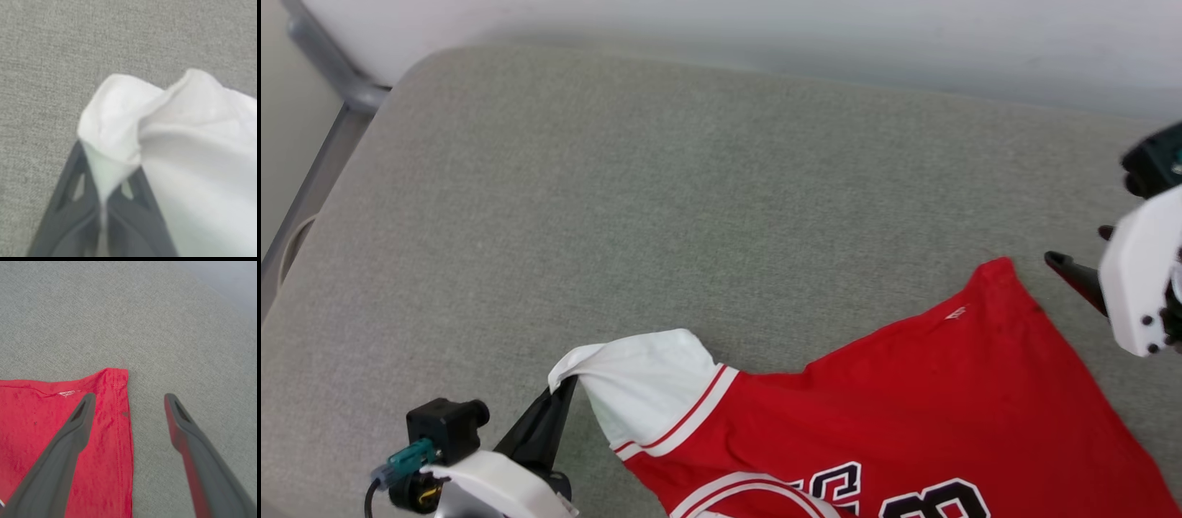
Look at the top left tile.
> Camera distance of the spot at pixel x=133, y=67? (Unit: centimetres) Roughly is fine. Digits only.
23
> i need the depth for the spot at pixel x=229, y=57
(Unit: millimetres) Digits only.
257
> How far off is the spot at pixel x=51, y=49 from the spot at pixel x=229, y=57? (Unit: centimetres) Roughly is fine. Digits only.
11
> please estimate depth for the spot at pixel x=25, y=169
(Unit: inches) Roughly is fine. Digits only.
7
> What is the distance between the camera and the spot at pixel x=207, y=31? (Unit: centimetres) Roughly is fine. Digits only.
27
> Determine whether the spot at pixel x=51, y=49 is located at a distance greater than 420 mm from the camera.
no
